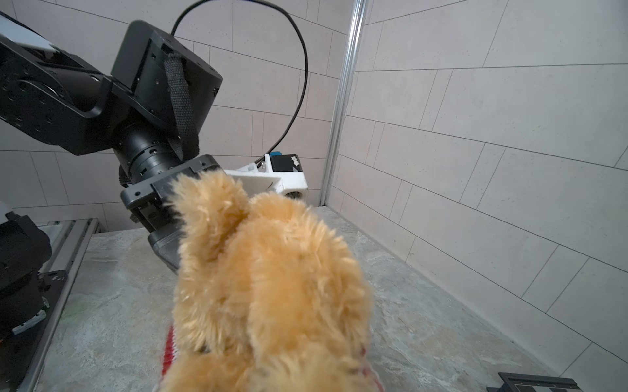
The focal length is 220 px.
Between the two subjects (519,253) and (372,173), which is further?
(372,173)

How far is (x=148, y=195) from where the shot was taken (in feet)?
0.481

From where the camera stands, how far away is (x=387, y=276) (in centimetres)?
55.8

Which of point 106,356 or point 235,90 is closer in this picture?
point 106,356

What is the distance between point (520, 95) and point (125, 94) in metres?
0.619

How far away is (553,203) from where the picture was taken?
1.304 feet

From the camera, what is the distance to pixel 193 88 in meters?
0.183

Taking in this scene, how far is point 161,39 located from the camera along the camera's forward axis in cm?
16.8

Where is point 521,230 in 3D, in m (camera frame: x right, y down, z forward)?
(0.435, 0.036, 0.436)

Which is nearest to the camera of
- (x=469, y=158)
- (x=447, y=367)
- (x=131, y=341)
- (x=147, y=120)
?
(x=147, y=120)

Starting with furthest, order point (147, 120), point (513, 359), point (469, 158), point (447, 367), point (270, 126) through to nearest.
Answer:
point (270, 126), point (469, 158), point (513, 359), point (447, 367), point (147, 120)

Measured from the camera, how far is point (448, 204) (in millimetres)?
545

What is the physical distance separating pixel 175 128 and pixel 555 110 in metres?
0.593

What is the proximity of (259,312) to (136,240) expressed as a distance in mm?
608

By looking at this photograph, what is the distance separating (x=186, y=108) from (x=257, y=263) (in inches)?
6.37

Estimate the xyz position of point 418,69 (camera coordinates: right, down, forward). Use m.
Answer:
(0.302, -0.345, 0.572)

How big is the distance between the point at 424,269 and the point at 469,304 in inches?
4.72

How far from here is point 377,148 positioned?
70.4 cm

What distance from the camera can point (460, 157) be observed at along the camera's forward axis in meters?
0.512

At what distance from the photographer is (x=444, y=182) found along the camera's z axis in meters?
0.548

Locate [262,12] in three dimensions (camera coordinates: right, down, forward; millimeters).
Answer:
(-110, -507, 600)

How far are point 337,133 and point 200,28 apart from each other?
0.502 metres

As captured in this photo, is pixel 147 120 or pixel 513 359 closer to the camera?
pixel 147 120
